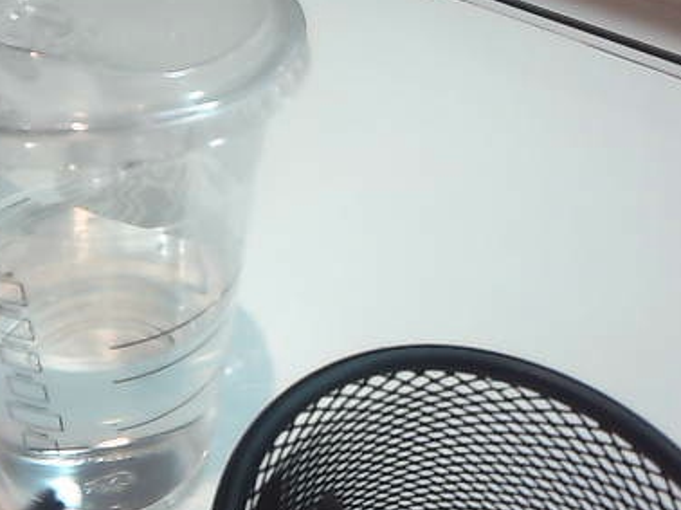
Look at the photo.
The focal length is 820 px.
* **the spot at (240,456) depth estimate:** 150 millimetres
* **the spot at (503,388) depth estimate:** 169 millimetres
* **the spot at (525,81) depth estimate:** 481 millimetres
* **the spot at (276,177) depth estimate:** 377 millimetres
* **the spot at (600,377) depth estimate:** 309 millimetres
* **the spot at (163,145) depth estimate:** 138 millimetres
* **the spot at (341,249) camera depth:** 344 millimetres
